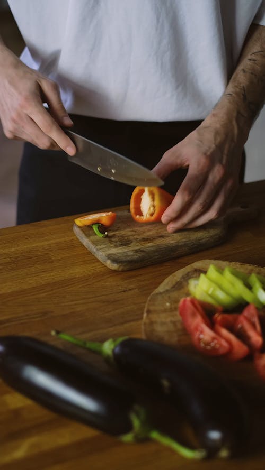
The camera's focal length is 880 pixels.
which farther the eggplant at 180,389 vs the orange bell pepper at 149,203 = orange bell pepper
the orange bell pepper at 149,203 measured width (mm) = 64
the red tomato wedge at 201,329 aperture needed (mm) = 27
the red tomato wedge at 201,329 tip-to-tip length (mm) = 77
depth reading for the red tomato wedge at 201,329 (mm) = 992
depth of the sliced green bell pepper at 217,292 (mm) = 1055
